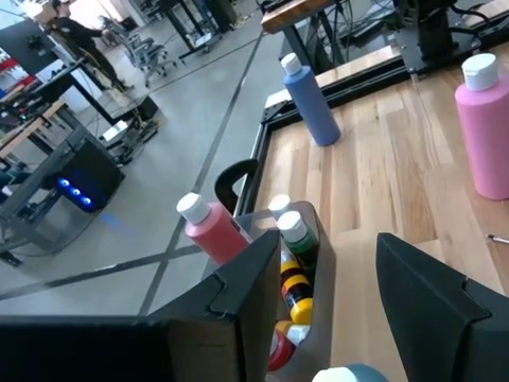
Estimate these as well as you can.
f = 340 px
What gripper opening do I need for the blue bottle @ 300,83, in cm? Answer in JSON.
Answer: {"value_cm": 4.8}
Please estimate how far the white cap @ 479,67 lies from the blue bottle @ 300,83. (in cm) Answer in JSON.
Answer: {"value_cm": 30.2}
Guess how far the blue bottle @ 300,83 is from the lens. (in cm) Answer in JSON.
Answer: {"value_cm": 54.9}
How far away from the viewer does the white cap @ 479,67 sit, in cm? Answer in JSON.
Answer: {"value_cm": 30.0}
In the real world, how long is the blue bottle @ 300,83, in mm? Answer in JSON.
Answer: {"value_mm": 168}
